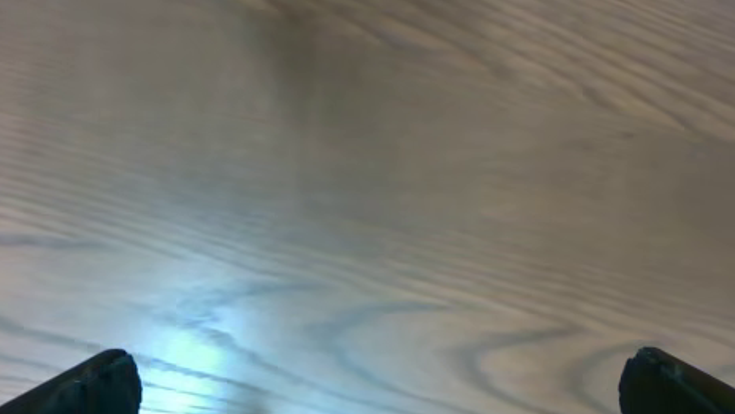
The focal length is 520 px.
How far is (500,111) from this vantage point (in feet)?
1.302

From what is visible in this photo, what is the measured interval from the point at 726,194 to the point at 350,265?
1.104 ft

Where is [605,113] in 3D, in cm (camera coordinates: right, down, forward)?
(19.5, -7.7, 41.4)

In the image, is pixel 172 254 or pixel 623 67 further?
pixel 623 67

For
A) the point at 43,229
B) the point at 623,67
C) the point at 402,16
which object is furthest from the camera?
the point at 623,67

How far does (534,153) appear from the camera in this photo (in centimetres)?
40.4

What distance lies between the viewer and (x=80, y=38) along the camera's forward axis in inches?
13.39

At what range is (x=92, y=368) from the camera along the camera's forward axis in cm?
8.4

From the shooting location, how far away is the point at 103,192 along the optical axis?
0.347m

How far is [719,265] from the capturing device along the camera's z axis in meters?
0.441

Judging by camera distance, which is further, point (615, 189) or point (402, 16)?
point (615, 189)

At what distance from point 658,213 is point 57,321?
462mm

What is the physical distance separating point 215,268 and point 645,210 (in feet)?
1.138

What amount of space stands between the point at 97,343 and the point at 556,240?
13.54 inches

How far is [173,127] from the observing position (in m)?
0.353

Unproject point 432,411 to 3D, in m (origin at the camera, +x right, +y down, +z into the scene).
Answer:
(0.050, 0.157, 0.398)

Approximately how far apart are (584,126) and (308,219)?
0.767 feet

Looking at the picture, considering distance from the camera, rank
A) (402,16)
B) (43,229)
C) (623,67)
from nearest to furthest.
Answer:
1. (43,229)
2. (402,16)
3. (623,67)

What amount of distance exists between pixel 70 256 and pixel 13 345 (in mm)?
67

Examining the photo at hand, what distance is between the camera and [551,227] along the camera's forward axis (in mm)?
409

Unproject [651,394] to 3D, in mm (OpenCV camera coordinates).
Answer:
(48, 32, 86)

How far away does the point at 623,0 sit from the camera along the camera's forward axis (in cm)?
41.3
